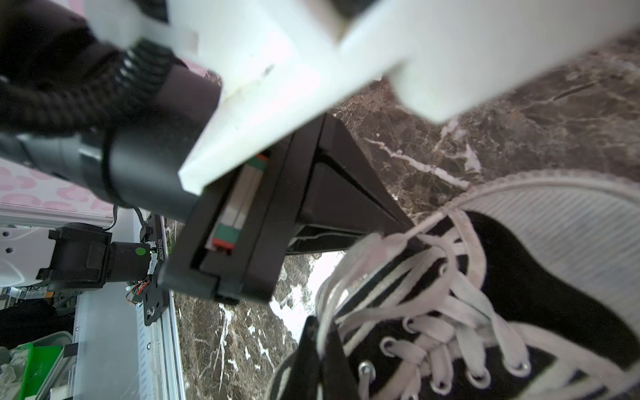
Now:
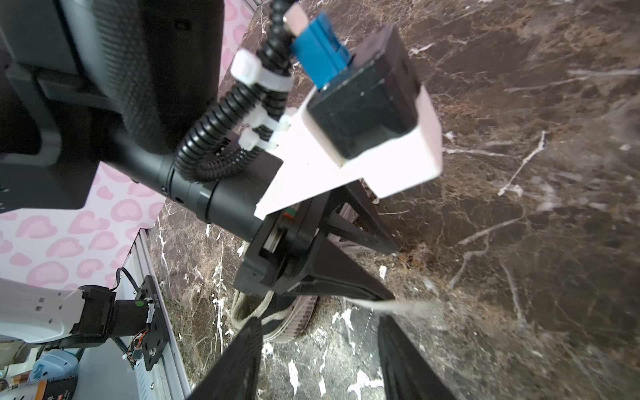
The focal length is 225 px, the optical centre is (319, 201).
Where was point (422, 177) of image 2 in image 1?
moved
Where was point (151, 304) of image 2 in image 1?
[154, 253]
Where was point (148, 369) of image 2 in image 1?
[147, 324]
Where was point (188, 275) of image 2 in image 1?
hidden
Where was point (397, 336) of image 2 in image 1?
on the gripper
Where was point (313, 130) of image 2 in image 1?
moved
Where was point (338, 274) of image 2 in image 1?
moved
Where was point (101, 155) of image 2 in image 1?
moved
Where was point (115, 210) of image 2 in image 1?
hidden
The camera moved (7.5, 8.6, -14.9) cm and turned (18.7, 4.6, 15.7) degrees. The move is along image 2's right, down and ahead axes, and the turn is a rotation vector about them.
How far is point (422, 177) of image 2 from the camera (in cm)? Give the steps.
In image 1: it moved, so can't triangulate
Depth ≈ 7.5 cm
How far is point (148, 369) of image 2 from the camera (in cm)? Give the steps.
In image 1: (147, 324)
Lens distortion: small, but non-square pixels can throw off triangulation
Depth ≈ 41.0 cm
